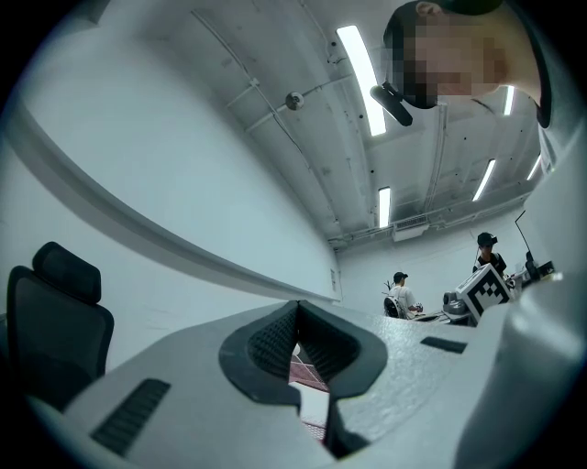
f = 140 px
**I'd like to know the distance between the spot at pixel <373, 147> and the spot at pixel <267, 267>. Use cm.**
254.9 cm

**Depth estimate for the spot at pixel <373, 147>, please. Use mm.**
1995 mm

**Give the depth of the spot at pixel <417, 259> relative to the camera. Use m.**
3.171 m

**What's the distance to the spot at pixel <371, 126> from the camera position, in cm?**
124.1 cm

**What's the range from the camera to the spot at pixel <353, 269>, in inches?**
156.8 in

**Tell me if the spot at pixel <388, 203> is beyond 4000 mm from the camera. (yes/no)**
No

